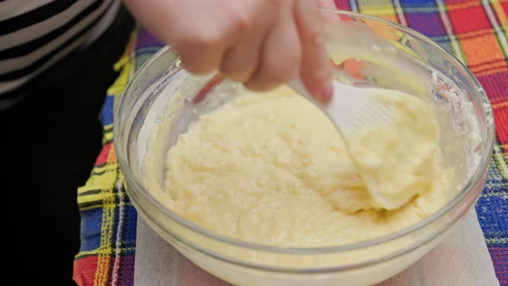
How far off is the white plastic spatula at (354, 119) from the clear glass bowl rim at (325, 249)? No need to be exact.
104 millimeters.

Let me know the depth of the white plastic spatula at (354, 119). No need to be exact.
526 millimeters.

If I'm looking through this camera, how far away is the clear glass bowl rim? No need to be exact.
459 millimeters.

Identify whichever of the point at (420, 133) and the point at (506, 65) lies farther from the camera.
The point at (506, 65).

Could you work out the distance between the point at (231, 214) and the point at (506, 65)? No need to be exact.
288 millimeters.

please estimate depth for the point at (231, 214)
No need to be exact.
545 millimeters.

